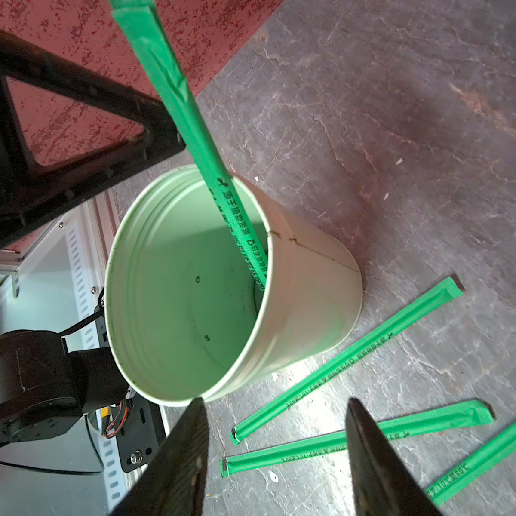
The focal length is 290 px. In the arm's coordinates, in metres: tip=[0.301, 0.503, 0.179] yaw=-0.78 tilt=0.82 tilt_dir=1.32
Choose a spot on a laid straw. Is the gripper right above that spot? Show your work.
Laid straw: pixel (465, 414)
Going straight down, the gripper lands at: (373, 362)
Error right in the image ~ 0.058 m
Error up in the image ~ -0.027 m
Image right, in the arm's axes = (cos(yaw), sin(yaw)) = (cos(-0.78), sin(-0.78)) = (0.711, -0.703)
Image up, in the arm's axes = (-sin(yaw), cos(yaw)) = (0.703, 0.711)
Move = error right * image right + error up * image up = 0.058 * (0.711, -0.703) + (-0.027) * (0.703, 0.711) = (0.022, -0.060) m
Target = tip + move = (0.301, 0.503) + (0.022, -0.060) = (0.323, 0.443) m
Distance to move = sqrt(0.022**2 + (-0.060)**2) = 0.064 m
Lined up (within 0.02 m)? 0.064 >= 0.02, so no
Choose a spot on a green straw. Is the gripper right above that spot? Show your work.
Green straw: pixel (444, 291)
Going straight down, the gripper lands at: (373, 362)
Error right in the image ~ 0.054 m
Error up in the image ~ 0.051 m
Image right, in the arm's axes = (cos(yaw), sin(yaw)) = (cos(-0.78), sin(-0.78)) = (0.711, -0.703)
Image up, in the arm's axes = (-sin(yaw), cos(yaw)) = (0.703, 0.711)
Move = error right * image right + error up * image up = 0.054 * (0.711, -0.703) + 0.051 * (0.703, 0.711) = (0.074, -0.002) m
Target = tip + move = (0.301, 0.503) + (0.074, -0.002) = (0.375, 0.501) m
Distance to move = sqrt(0.074**2 + (-0.002)**2) = 0.074 m
Lined up (within 0.02 m)? 0.074 >= 0.02, so no
